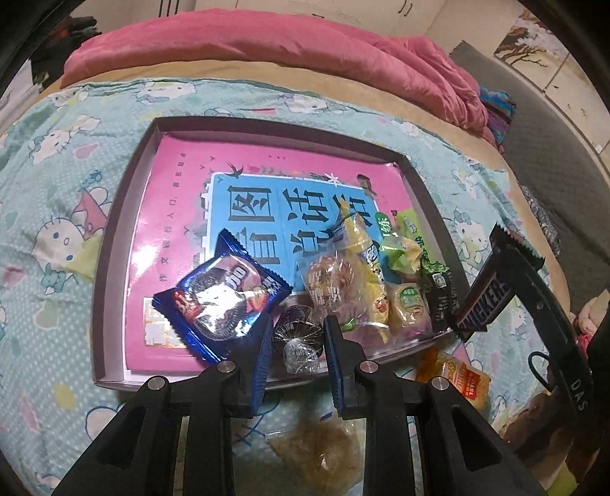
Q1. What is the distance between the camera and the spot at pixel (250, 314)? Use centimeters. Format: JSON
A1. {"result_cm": 12.4}

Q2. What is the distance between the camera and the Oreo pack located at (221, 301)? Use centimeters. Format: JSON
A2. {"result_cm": 12.3}

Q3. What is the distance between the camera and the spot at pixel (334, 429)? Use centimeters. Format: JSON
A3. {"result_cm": 11.9}

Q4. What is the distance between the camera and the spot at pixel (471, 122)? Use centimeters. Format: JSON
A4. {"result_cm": 69.9}

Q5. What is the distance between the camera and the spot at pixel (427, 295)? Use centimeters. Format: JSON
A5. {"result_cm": 18.3}

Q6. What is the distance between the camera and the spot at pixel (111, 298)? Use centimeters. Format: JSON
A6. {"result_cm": 11.0}

